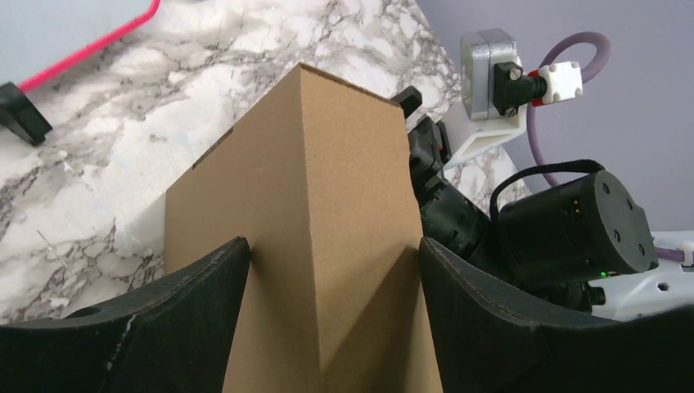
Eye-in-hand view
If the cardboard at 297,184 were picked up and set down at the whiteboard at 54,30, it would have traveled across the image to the left.
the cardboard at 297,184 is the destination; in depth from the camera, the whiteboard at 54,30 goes closer
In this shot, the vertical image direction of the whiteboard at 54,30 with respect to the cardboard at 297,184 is up.
